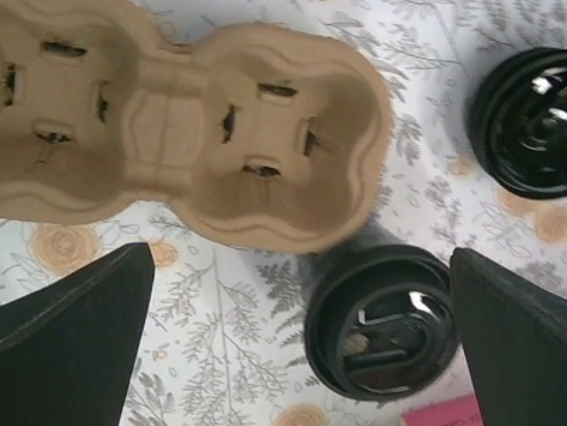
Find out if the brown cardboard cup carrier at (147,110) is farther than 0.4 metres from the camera no
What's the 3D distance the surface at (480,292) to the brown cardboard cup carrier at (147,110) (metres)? approx 0.173 metres
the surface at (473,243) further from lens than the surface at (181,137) yes
